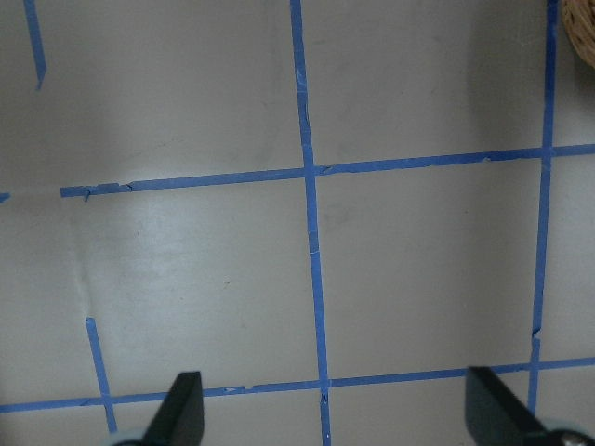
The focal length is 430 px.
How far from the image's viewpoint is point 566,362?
0.482m

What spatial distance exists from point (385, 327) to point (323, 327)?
0.218 ft

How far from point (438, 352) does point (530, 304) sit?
0.364ft

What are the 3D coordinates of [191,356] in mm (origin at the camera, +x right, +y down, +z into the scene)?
(-119, 146, 474)

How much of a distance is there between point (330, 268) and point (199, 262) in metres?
0.136

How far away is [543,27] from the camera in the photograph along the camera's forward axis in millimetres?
398

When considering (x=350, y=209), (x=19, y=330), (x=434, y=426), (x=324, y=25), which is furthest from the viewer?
(x=434, y=426)

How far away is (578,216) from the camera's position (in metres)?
0.442

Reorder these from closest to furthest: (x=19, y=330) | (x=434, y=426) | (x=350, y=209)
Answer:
(x=350, y=209) → (x=19, y=330) → (x=434, y=426)

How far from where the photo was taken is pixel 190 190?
0.430 m

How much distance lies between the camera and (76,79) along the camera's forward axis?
0.404m

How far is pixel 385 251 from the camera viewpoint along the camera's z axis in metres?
0.448

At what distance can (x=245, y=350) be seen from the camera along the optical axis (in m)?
0.473

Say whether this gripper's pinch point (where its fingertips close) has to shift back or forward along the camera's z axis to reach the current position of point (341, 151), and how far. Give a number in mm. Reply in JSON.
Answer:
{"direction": "forward", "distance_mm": 263}

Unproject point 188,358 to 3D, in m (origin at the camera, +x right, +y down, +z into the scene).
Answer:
(-0.122, 0.148, 0.475)

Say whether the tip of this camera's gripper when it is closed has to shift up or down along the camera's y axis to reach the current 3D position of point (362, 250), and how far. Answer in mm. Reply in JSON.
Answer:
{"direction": "up", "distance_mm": 29}

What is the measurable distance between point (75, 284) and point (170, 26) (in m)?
0.277

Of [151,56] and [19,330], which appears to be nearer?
[151,56]

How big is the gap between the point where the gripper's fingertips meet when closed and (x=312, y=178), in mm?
287

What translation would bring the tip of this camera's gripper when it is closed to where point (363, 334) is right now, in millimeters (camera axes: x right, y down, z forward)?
(58, 64, 310)

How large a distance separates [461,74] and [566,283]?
0.249 meters

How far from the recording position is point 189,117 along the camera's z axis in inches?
16.28

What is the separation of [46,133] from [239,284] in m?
0.239

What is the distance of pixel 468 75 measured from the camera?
16.04 inches

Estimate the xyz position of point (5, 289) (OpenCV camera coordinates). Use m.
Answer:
(-0.310, 0.070, 0.454)

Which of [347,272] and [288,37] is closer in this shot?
[288,37]

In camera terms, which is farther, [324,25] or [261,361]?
[261,361]
